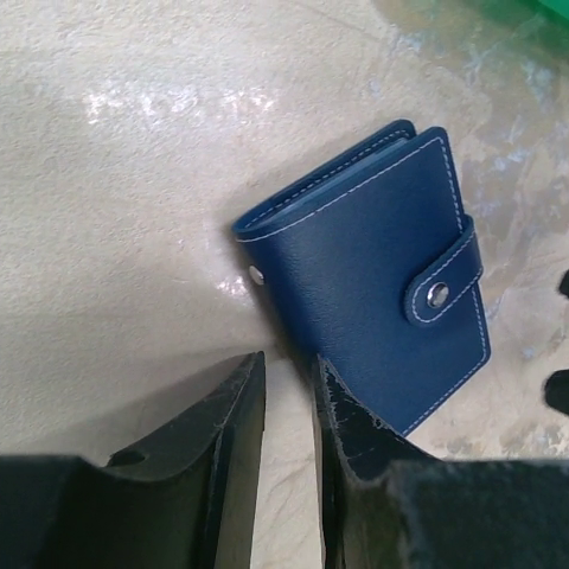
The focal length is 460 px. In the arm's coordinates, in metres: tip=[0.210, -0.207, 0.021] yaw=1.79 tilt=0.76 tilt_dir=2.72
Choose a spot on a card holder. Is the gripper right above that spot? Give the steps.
Card holder: at (364, 249)
Where the gripper would land: (272, 353)
Offset right in the image ~ 0.022 m
Offset up in the image ~ 0.036 m
Image right, in the arm's axes = (cos(yaw), sin(yaw)) = (cos(1.79), sin(1.79)) = (-0.217, 0.976)
Image up, in the arm's axes = (-sin(yaw), cos(yaw)) = (-0.976, -0.217)
Move = offset right * image right + offset up * image up = 0.022 * (-0.217, 0.976) + 0.036 * (-0.976, -0.217) = (-0.040, 0.014) m
Goal = tip + move = (0.210, -0.207) + (-0.040, 0.014) = (0.170, -0.193) m
Distance to move = sqrt((-0.040)**2 + 0.014**2) = 0.042 m
Lined up (within 0.02 m)? 0.042 >= 0.02, so no
